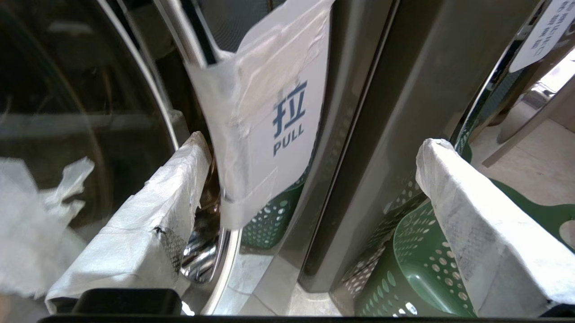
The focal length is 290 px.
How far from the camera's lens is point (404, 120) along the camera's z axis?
25.8cm

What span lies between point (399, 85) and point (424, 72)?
2.0 cm

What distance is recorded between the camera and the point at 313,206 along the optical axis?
1.155 ft

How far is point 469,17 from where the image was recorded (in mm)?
193

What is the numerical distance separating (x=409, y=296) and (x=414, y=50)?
11.13 inches

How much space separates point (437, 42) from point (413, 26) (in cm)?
2.3

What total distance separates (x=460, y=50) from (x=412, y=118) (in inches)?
2.55

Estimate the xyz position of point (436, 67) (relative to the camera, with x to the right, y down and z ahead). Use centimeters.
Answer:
(11.3, -7.3, 22.2)

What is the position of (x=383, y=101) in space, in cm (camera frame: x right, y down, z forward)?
(7.9, -5.2, 24.1)

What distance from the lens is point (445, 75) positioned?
0.229 meters

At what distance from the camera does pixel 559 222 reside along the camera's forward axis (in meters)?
0.418

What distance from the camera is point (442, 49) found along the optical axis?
208 millimetres

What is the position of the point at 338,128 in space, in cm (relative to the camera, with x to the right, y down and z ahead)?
(4.4, -3.1, 25.9)

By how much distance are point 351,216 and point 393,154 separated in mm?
102

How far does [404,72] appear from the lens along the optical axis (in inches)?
8.64

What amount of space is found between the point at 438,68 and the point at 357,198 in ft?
0.534

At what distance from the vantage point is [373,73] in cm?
22.4

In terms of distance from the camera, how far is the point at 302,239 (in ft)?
1.378
